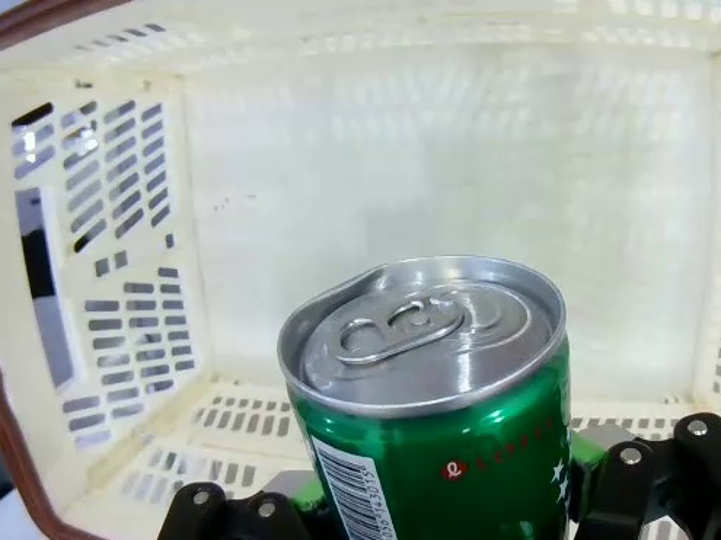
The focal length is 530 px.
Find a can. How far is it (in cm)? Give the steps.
Position in the image: (426, 367)
Edges: (303, 431), (566, 411)
Size in pixels = sqrt((566 - 303)**2 + (431 - 411)**2) = 264 px
True size ~ 5.2 cm
Depth = focal length * true size / size in pixels = 530 * 5.2 / 264 = 10.4 cm
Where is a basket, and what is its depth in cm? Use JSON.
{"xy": [619, 105], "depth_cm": 29.2}
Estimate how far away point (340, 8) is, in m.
0.195
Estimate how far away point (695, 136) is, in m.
0.287
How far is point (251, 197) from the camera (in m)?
0.353
